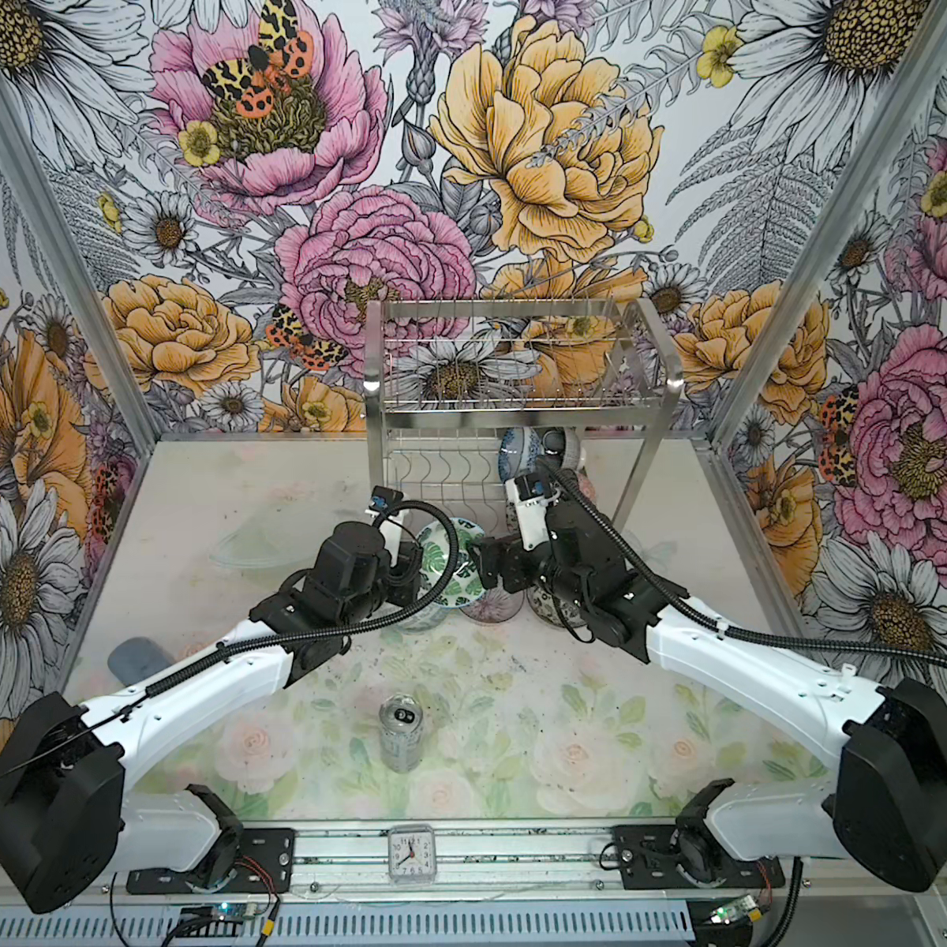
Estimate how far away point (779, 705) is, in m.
0.49
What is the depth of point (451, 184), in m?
0.90
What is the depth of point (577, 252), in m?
0.98
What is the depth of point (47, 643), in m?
0.92
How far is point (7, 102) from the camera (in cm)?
78.4
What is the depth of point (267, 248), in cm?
95.7
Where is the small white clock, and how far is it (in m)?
(411, 850), 0.743 m
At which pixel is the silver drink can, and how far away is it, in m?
(401, 715), 0.728 m
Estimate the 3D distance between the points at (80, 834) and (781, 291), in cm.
120.8
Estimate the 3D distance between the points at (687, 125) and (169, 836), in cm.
107.2
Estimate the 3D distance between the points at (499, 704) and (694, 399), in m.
0.75
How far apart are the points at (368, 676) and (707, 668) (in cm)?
51.2
